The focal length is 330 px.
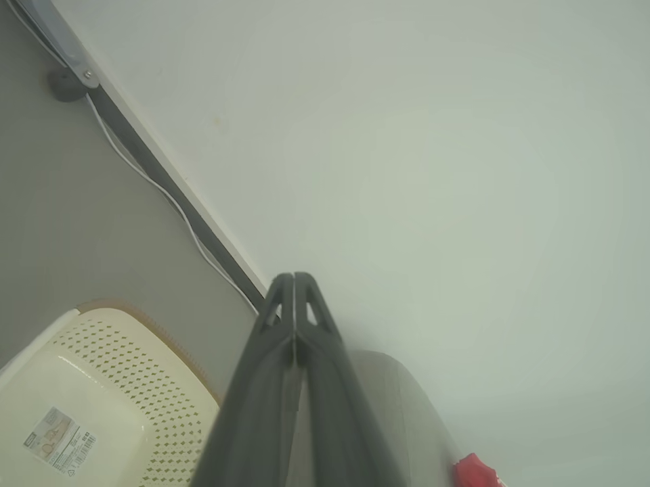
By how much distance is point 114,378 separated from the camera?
46.2cm

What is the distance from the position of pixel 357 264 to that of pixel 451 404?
617 millimetres

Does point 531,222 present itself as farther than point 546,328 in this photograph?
No

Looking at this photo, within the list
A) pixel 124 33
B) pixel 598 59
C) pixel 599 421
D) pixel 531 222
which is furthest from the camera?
pixel 599 421

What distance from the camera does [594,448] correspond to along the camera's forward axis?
1054 mm

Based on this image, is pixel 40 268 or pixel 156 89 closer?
pixel 40 268

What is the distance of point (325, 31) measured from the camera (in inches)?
21.71

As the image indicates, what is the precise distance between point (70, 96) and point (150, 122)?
0.15 metres

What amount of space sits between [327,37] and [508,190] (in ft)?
1.42

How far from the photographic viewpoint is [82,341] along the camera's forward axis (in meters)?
0.42

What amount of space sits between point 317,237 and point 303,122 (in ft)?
0.84

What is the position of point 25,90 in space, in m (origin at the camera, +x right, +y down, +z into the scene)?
(-0.524, -0.271, 0.531)

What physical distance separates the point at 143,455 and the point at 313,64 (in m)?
0.70

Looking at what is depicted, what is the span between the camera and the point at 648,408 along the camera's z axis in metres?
0.90

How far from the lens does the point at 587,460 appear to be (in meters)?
1.10

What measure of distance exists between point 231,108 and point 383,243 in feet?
1.40

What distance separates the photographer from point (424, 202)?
0.69 m

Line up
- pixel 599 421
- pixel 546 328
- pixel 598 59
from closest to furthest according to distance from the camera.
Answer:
pixel 598 59, pixel 546 328, pixel 599 421

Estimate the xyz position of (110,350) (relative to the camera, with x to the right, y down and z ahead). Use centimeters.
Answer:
(-30.3, 15.2, 43.7)

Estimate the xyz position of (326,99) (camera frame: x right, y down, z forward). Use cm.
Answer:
(0.3, -26.2, 60.9)

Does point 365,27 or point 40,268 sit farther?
point 365,27

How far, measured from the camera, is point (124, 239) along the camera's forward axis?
0.61 m

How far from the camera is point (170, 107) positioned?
651 mm
